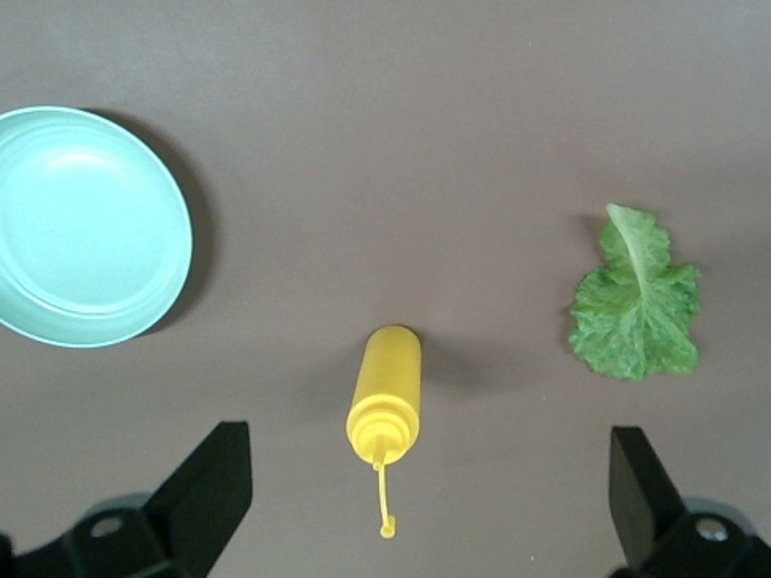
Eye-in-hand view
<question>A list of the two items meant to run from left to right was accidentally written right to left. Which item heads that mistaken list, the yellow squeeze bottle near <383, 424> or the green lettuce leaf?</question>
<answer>the green lettuce leaf</answer>
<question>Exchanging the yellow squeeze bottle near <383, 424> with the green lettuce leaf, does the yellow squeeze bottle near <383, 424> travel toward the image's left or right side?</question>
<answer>right</answer>
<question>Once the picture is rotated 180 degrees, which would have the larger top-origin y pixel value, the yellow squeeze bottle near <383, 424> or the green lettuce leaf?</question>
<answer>the green lettuce leaf</answer>
